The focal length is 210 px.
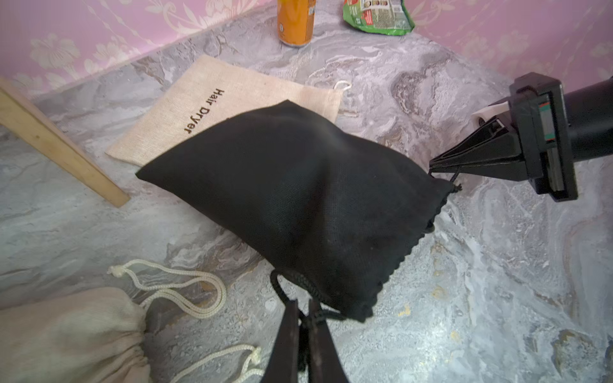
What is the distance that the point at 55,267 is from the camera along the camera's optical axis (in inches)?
7.68

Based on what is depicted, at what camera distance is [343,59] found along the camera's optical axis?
0.399 metres

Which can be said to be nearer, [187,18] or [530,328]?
[530,328]

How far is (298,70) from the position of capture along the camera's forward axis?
0.371 m

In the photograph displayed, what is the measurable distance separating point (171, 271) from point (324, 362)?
0.624 feet

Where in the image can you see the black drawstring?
(275, 284)

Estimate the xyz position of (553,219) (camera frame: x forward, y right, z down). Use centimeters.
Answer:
(27.1, 31.5, 3.7)

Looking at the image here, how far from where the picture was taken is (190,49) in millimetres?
372

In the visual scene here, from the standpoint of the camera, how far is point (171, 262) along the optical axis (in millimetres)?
206

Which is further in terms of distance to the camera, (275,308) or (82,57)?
(82,57)

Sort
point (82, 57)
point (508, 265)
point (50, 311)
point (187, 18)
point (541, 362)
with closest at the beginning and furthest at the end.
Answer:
point (50, 311), point (541, 362), point (508, 265), point (82, 57), point (187, 18)

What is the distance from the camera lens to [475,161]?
0.701 ft

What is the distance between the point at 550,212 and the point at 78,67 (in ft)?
2.270

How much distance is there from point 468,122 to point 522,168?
0.617 ft

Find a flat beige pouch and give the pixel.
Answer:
(199, 109)

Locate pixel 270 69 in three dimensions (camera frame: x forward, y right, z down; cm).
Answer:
(36.5, -5.6, -18.8)

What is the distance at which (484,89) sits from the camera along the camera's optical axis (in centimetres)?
39.5

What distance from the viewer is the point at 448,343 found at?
0.195 meters

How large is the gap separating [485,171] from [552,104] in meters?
0.066
